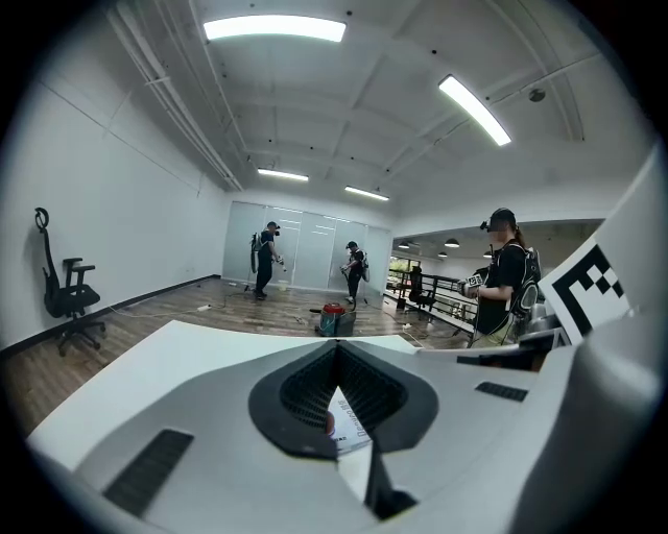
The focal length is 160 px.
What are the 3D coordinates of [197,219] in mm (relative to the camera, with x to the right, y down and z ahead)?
(-3058, -1043, 2835)

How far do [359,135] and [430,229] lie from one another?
283.0cm

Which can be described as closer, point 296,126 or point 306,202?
point 296,126

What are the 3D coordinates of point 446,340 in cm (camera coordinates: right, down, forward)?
(179.8, 120.0, 206.6)

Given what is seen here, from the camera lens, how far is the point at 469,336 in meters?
2.223

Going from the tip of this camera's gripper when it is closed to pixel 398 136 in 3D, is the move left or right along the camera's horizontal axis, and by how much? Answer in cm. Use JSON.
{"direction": "right", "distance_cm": 130.1}

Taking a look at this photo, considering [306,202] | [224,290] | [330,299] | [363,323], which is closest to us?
[363,323]

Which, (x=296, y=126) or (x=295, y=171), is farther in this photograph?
(x=295, y=171)

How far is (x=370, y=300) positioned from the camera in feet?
13.484

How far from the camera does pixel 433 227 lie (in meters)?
3.561

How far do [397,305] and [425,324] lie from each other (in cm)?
111.8

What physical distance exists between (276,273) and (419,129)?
478.4cm

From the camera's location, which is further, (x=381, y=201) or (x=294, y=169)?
(x=381, y=201)

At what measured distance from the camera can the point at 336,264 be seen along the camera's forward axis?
4.725 metres

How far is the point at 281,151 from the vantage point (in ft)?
10.833

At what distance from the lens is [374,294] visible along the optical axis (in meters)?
4.964

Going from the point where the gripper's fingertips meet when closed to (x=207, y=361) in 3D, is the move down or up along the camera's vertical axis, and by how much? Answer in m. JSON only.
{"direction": "down", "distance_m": 0.179}

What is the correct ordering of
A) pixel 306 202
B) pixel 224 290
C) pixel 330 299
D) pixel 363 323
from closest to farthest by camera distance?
1. pixel 363 323
2. pixel 224 290
3. pixel 330 299
4. pixel 306 202

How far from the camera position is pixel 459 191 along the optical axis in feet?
9.224

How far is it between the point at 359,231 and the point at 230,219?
154.59 inches

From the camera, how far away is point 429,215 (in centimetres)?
369.7

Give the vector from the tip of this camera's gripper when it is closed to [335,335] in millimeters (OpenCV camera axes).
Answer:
(17, 809, 1740)

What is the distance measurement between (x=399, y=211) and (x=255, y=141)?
4.737 metres

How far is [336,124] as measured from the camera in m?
2.533

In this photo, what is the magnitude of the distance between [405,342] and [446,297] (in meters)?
4.219

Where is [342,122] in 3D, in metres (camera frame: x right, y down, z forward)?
(0.180, -2.769, 2.421)

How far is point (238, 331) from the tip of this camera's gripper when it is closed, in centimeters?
203.2
